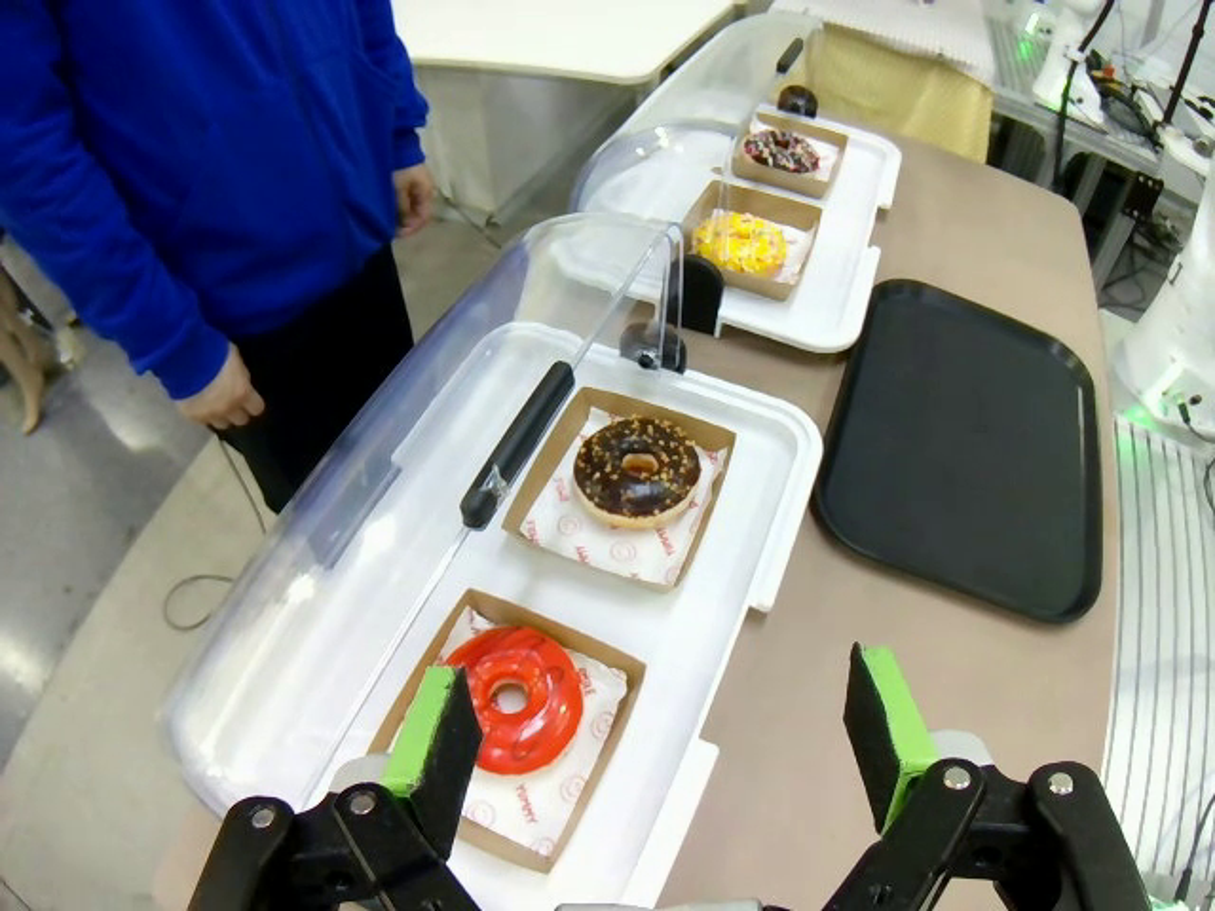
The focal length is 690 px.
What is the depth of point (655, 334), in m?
0.531
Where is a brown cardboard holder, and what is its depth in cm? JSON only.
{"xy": [500, 612], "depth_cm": 43.8}
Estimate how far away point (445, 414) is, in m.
0.554
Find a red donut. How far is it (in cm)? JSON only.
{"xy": [507, 655], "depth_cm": 41.1}
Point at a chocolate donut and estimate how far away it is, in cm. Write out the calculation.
Position in the image: (638, 465)
Endpoints: (574, 471), (699, 471)
Size in the image = 699 - 574 = 125 px
Physical size ≈ 9.2 cm
Distance = focal length × physical size / size in the image = 690 × 9.2 / 125 = 50.8 cm
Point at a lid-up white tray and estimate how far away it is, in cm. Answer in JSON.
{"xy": [680, 631], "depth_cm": 45.6}
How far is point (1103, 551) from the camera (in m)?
0.486
